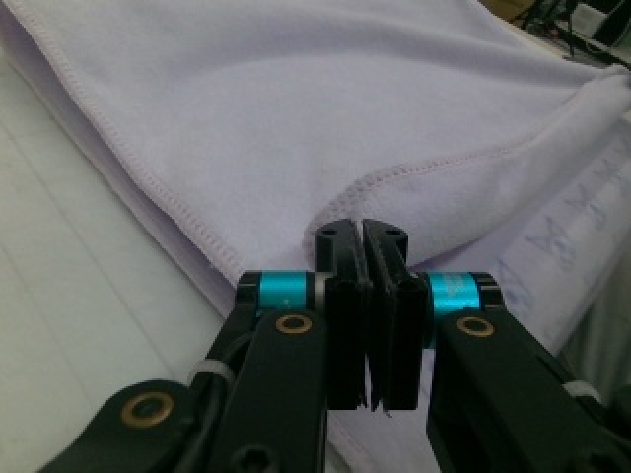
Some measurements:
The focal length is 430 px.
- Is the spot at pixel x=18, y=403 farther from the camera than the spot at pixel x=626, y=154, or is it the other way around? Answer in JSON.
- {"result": "spot at pixel x=626, y=154"}
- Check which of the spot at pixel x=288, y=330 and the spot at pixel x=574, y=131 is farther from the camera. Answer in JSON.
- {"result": "spot at pixel x=574, y=131"}
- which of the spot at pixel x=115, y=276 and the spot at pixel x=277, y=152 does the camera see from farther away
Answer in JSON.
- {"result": "spot at pixel x=277, y=152"}
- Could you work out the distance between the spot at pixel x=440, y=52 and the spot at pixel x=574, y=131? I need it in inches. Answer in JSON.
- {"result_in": 3.9}
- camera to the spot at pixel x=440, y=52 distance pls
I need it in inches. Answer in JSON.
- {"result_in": 11.4}
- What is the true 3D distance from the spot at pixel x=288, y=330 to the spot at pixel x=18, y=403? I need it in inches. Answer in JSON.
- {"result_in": 3.2}
